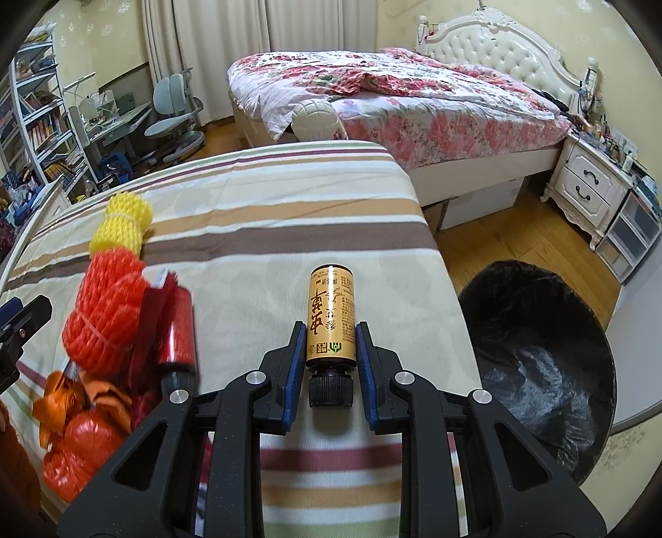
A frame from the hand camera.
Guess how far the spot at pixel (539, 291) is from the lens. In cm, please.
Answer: 23.8 centimetres
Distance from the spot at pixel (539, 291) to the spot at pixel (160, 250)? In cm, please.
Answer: 40.9 centimetres
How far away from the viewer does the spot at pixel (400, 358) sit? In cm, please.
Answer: 12.5 centimetres
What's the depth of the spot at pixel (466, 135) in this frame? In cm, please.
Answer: 63.8 centimetres
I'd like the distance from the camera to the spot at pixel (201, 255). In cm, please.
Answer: 17.4 centimetres
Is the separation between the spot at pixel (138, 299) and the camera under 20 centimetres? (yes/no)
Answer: yes
